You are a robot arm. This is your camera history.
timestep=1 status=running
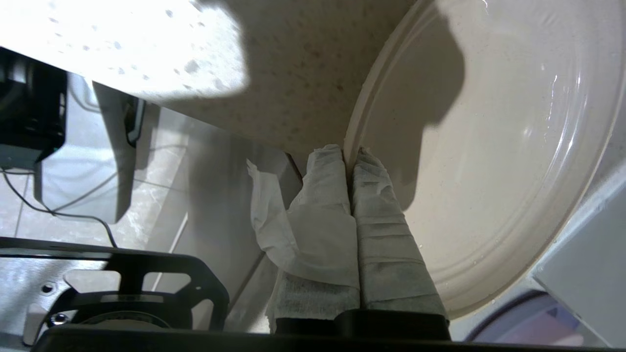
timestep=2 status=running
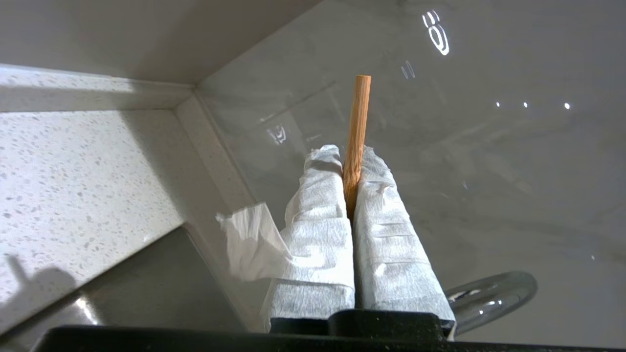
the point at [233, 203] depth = 471 mm.
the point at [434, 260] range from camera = 434 mm.
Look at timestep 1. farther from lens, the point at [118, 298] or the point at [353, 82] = The point at [118, 298].
